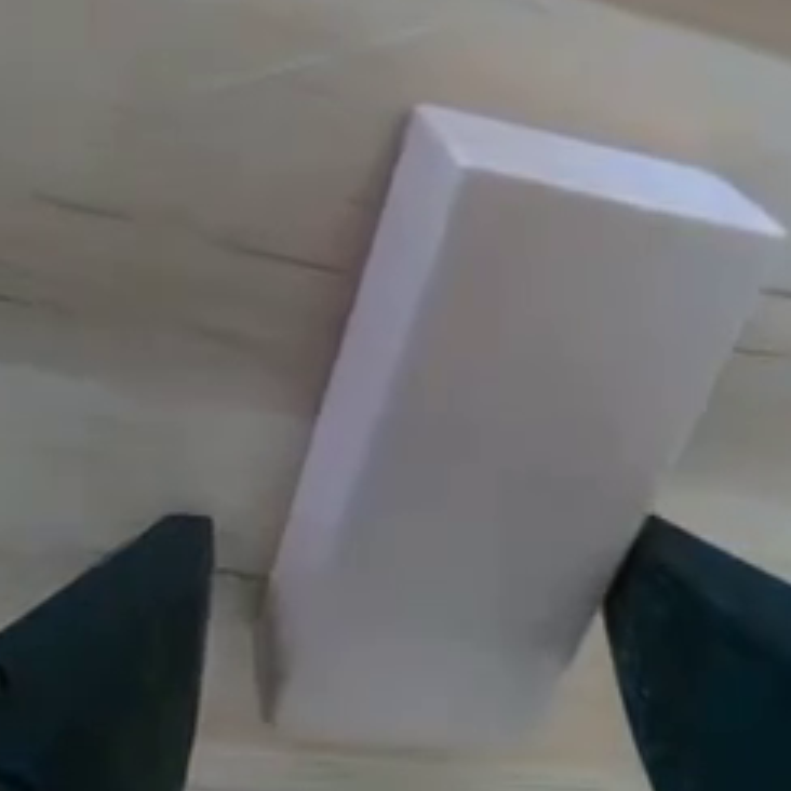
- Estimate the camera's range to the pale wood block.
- 3.2 inches
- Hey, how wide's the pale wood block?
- 1.2 inches
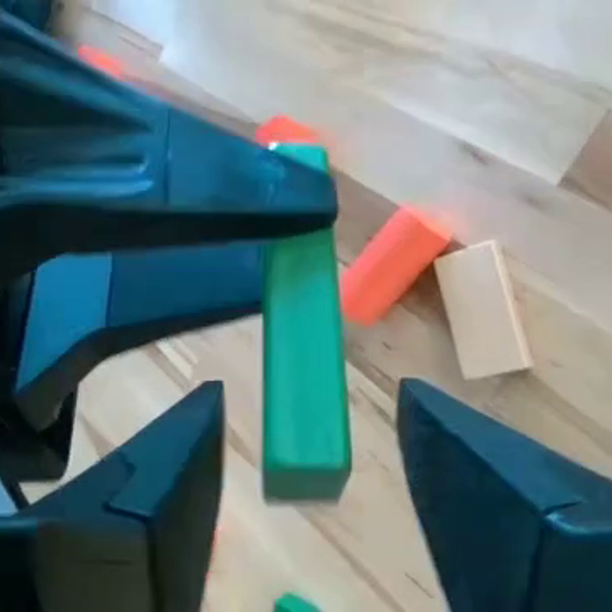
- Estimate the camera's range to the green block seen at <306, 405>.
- 3.8 inches
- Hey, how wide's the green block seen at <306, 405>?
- 0.6 inches
